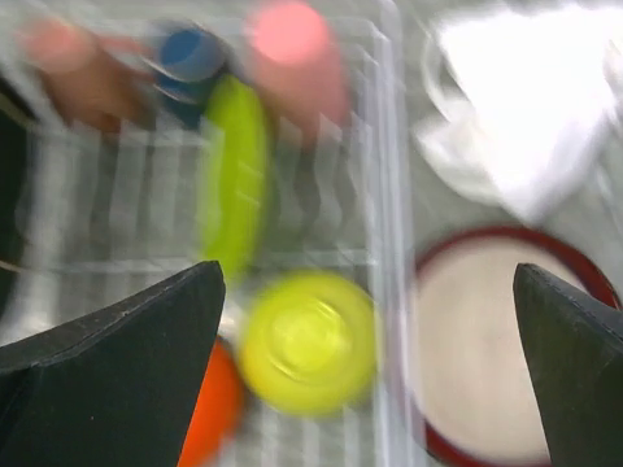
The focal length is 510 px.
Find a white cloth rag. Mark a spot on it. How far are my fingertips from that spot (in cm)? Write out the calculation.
Where the fingertips would meet: at (365, 273), depth ~ 14.9 cm
White cloth rag: at (550, 73), depth ~ 47.0 cm
Forward = object depth - fingertip depth = 47.0 - 14.9 = 32.1 cm
Right of the fingertips ~ 16.0 cm
Down from the fingertips ~ -14.5 cm
Total distance = sqrt(forward**2 + right**2 + down**2) = sqrt(32.1**2 + 16.0**2 + (-14.5)**2) = 38.7 cm
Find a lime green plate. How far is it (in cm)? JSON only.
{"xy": [234, 180], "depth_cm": 35.7}
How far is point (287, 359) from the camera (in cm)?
33.5
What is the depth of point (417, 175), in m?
0.465
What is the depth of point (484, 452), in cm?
38.8
